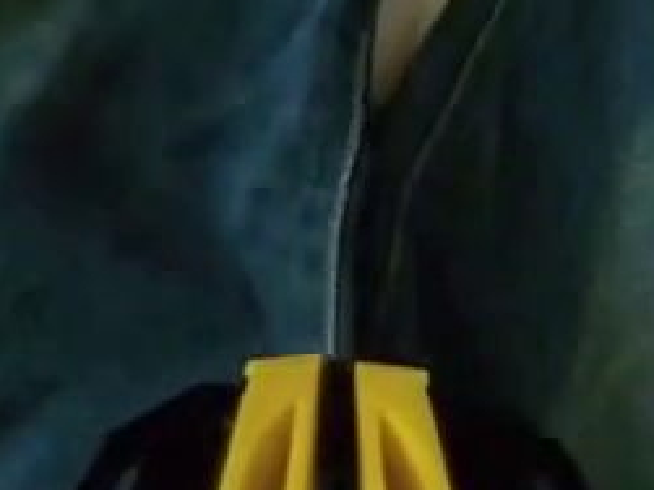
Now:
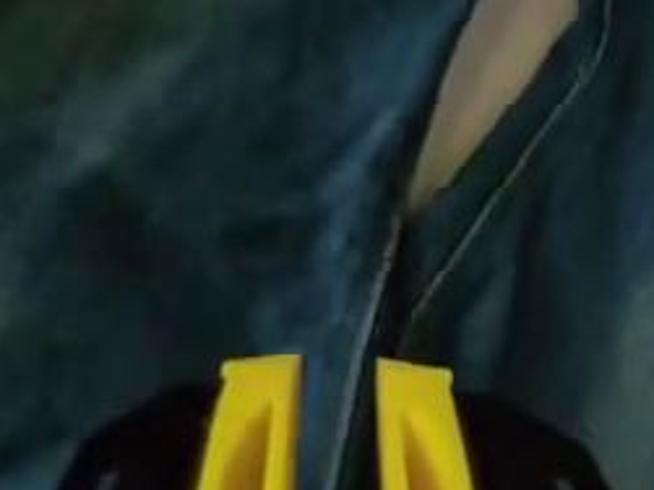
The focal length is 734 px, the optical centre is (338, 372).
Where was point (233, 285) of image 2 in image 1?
[194, 189]
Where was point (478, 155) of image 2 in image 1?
[448, 11]
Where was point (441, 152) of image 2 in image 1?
[406, 12]
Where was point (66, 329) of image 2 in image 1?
[32, 280]
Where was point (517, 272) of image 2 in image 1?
[503, 138]
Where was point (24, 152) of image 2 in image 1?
out of view
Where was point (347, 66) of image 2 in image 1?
out of view
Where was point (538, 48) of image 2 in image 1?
out of view
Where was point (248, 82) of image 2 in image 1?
out of view
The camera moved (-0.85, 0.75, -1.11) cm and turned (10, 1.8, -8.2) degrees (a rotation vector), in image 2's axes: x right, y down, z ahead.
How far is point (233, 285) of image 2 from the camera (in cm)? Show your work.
In image 1: (194, 189)
Lens distortion: small
Without the rotation = (194, 189) rotated by (-10, -1.8, 8.2) degrees = (193, 300)
Shift in x = 193 - 233 = -40 px
Pixels from centre = 193 - 338 = -145 px
Depth = (focal length * move right - pixels from centre * move ahead) / shift = (734 * (-0.85) - (-145) * (-1.11)) / (-40) = (-623.9 - 160.95) / (-40) = -784.85 / (-40) = 19.6 cm
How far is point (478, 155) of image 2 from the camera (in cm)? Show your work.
In image 1: (448, 11)
Lens distortion: too large to triangulate
Depth ~ 24.9 cm
